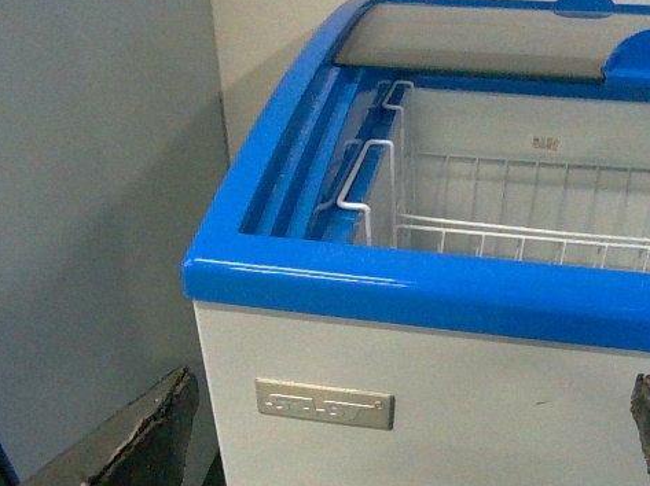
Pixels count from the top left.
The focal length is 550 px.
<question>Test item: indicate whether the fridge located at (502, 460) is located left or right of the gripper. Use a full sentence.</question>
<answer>Measured against the claw, the fridge located at (502, 460) lies right.</answer>
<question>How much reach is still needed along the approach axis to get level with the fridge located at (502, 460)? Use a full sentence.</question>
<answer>Looking down the gripper's axis, the fingertips are behind the fridge located at (502, 460) by 12.0 centimetres.</answer>
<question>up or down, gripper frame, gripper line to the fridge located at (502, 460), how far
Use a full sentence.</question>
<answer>From the hand camera's perspective, the fridge located at (502, 460) is offset from the gripper centerline by 15.5 centimetres down.</answer>
